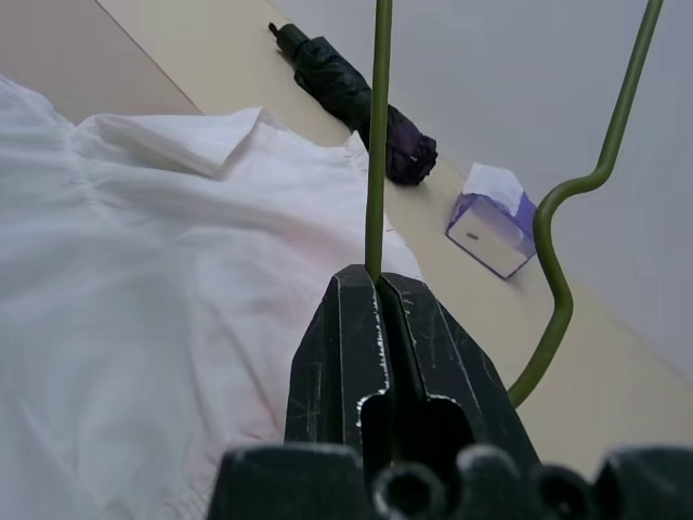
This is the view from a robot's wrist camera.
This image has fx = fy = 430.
what depth is point 44,362 at
Give it in inches. 8 inches.
Depth of point 197,489 from the viewer (inches)? 7 inches.
Find the depth of point 316,85. Give it in inches. 21 inches.
Which is nearer to us in this shot, point 90,416 or point 122,299? Point 90,416.
Is point 314,364 nearer than 2 inches to the camera or not? Answer yes or no. No.
Kindly provide the distance between point 316,85 and point 318,367. Give it in inches. 20 inches.
